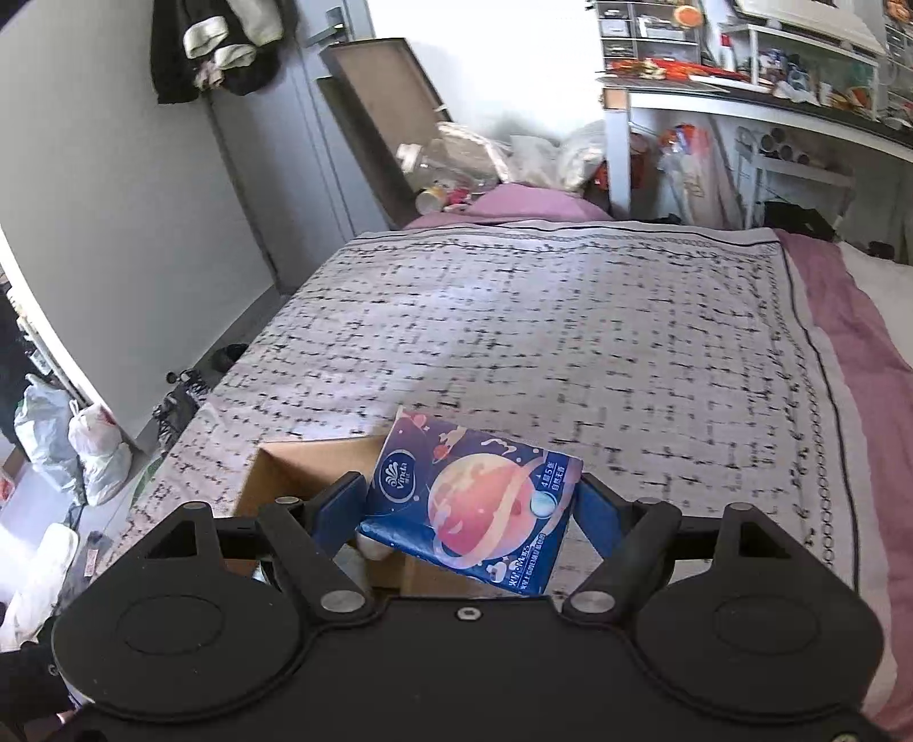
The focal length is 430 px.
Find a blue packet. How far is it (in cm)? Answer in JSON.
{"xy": [477, 503], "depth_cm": 12.3}
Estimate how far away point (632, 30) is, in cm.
62.1
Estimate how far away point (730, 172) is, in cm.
84.1
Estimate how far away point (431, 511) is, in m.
0.12
